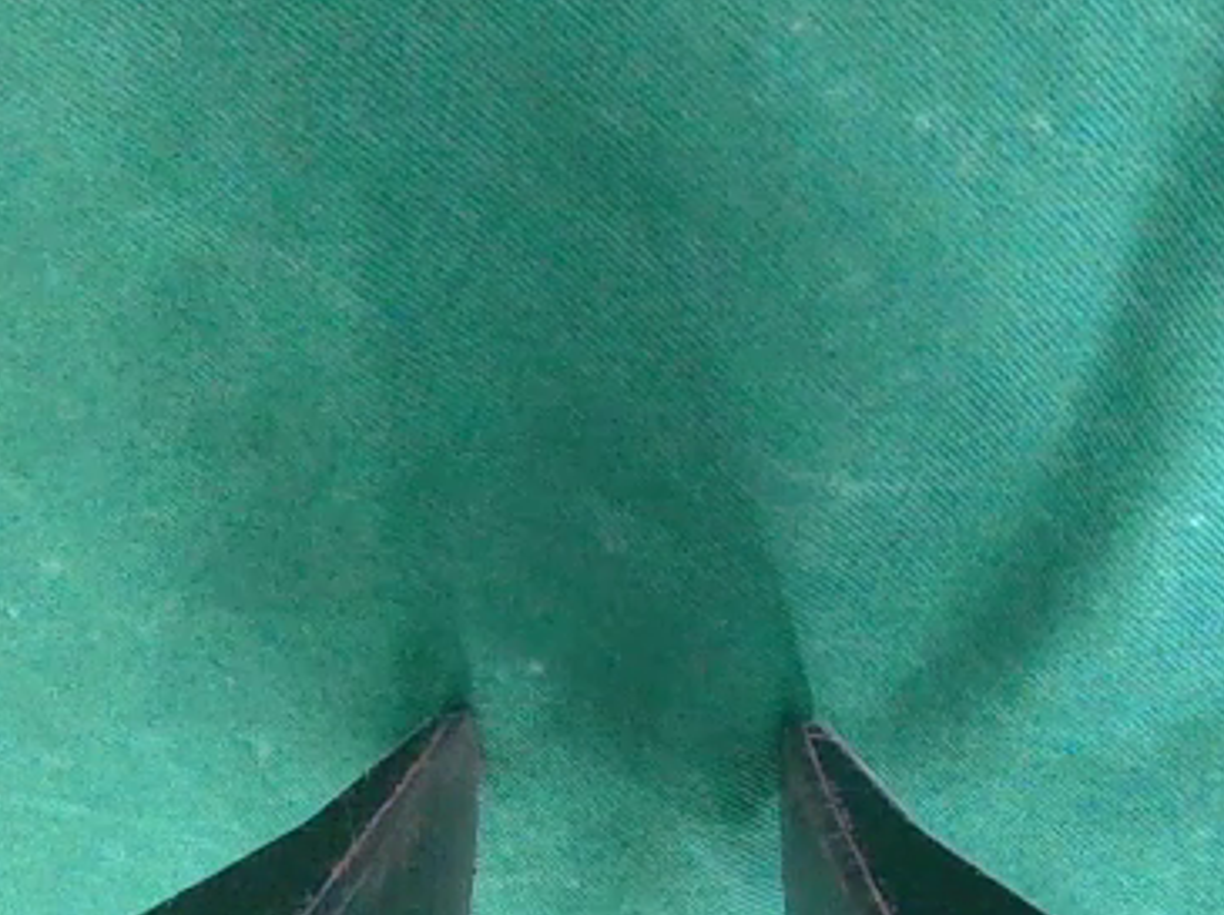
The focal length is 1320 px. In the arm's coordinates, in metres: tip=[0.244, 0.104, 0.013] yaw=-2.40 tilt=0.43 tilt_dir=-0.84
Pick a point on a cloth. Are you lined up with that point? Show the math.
Cloth: pixel (1051, 273)
Going straight down, the gripper lands at: (627, 717)
Offset right in the image ≈ 0.042 m
Offset up in the image ≈ 0.054 m
Image right, in the arm's axes = (cos(yaw), sin(yaw)) = (cos(-2.40), sin(-2.40)) = (-0.737, -0.675)
Image up, in the arm's axes = (-sin(yaw), cos(yaw)) = (0.675, -0.737)
Move = offset right * image right + offset up * image up = 0.042 * (-0.737, -0.675) + 0.054 * (0.675, -0.737) = (0.005, -0.068) m
New position = tip + move = (0.244, 0.104) + (0.005, -0.068) = (0.249, 0.036) m
Length of the move = sqrt(0.005^2 + (-0.068)^2) = 0.068 m
Lined up (within 0.02 m)? 0.068 >= 0.02, so no
